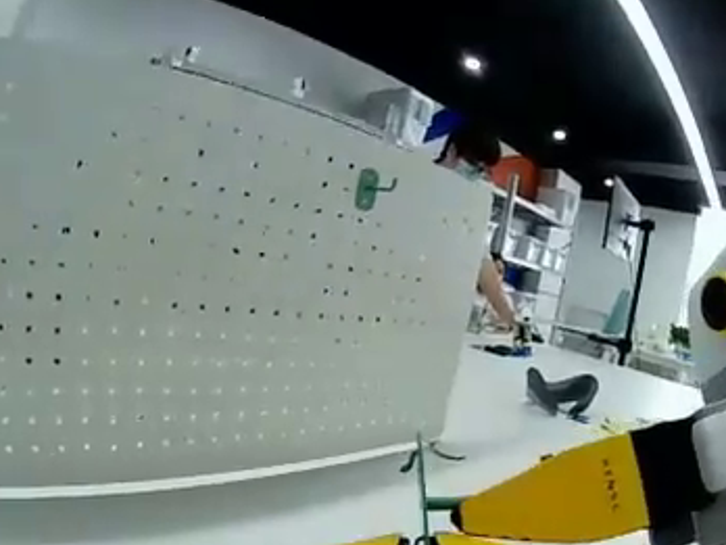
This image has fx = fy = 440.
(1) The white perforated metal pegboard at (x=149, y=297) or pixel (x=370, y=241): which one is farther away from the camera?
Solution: pixel (x=370, y=241)
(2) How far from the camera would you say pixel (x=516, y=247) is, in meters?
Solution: 3.988
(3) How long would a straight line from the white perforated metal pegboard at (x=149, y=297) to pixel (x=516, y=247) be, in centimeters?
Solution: 399.9
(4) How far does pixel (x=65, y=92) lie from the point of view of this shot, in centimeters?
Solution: 26.7
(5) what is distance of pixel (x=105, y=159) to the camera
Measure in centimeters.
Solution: 30.0
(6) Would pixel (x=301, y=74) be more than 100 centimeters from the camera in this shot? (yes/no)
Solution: Yes.
